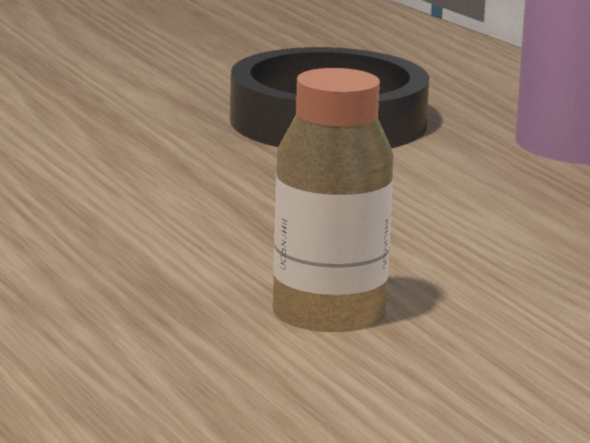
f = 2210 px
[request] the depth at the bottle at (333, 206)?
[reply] 31.5 inches.
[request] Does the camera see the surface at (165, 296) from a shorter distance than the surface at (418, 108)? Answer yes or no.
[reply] Yes.
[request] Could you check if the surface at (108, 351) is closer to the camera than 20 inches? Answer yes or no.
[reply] No.
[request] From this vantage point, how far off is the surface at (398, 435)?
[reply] 29.0 inches.
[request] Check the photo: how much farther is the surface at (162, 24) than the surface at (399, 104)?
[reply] 7.8 inches.
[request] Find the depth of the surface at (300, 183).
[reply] 31.5 inches.
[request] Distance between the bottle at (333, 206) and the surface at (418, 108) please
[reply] 9.4 inches.
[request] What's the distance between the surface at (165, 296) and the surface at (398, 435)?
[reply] 5.6 inches.
